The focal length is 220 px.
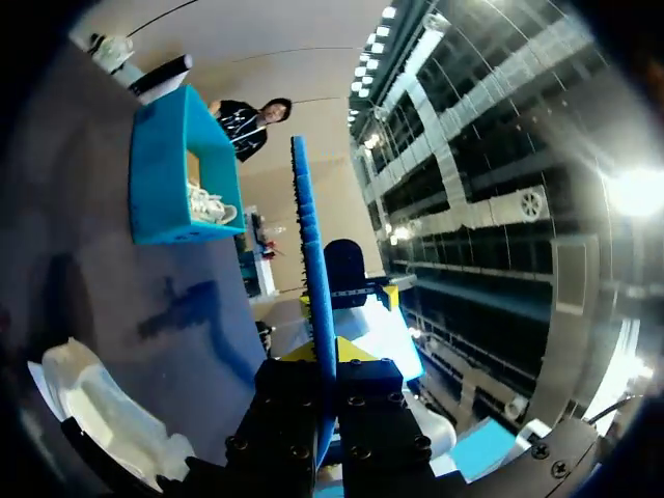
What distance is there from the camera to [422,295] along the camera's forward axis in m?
6.240

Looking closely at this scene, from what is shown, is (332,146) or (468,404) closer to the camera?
(332,146)

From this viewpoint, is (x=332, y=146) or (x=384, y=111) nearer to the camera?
(x=332, y=146)

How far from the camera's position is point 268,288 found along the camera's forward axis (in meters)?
1.788

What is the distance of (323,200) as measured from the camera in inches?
98.78

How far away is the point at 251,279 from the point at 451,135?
15.403 ft

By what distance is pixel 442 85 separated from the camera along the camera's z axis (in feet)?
10.885

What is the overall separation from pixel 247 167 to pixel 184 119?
8.073 ft

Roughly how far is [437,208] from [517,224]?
7.477 ft

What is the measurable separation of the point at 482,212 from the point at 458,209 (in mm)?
701

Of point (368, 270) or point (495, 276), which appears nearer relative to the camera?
point (368, 270)

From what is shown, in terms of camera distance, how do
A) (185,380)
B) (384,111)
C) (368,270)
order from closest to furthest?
(185,380), (368,270), (384,111)

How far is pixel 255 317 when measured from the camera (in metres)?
2.119

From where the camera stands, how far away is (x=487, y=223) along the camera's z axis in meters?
3.599

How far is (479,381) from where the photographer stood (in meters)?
4.119

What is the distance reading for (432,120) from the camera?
4016 mm

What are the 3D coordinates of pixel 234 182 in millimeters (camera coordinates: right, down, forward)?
(-305, -233, 636)

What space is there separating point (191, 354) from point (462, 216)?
16.868ft

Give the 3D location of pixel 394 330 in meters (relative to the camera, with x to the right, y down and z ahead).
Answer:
(0.585, 0.683, 1.831)

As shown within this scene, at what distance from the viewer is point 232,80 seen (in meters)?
1.380

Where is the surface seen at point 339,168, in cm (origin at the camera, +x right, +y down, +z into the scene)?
(12.8, -108.0, 261.9)

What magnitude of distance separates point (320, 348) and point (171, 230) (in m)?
0.341

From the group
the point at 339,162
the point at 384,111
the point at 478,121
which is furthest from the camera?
the point at 384,111
